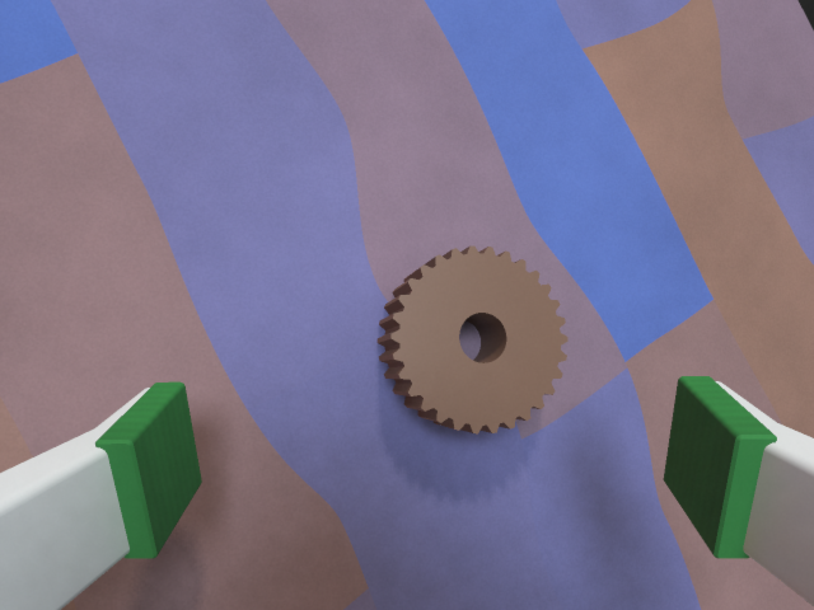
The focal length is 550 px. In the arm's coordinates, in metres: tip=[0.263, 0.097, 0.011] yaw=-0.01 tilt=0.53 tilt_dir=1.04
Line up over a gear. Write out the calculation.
Gear: at (503, 331)
Spot straight below the gripper: (386, 417)
Offset right in the image ≈ 0.029 m
Offset up in the image ≈ 0.024 m
Image right, in the arm's axes = (cos(yaw), sin(yaw)) = (cos(-0.01), sin(-0.01)) = (1.000, -0.010)
Image up, in the arm's axes = (-sin(yaw), cos(yaw)) = (0.010, 1.000)
Move = offset right · image right + offset up · image up = 0.029 · (1.000, -0.010) + 0.024 · (0.010, 1.000) = (0.029, 0.024) m
Goal = tip + move = (0.263, 0.097) + (0.029, 0.024) = (0.292, 0.121) m
Length of the move = √(0.029² + 0.024²) = 0.038 m
Lined up before the move (within 0.02 m)? 0.038 ≥ 0.02, so no
